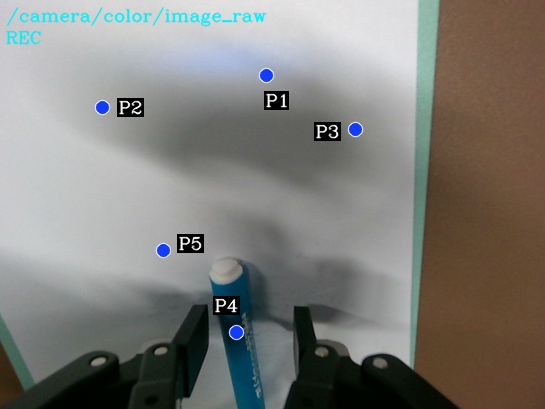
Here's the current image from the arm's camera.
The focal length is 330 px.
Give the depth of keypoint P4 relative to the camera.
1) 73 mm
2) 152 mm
2
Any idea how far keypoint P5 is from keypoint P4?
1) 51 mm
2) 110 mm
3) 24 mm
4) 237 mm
1
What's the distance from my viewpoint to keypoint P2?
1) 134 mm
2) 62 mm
1
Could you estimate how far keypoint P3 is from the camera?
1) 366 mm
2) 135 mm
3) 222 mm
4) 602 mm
2
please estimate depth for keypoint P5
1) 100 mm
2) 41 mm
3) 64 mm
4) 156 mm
4
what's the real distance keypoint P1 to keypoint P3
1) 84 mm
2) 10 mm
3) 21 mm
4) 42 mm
4
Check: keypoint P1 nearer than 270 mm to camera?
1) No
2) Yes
2
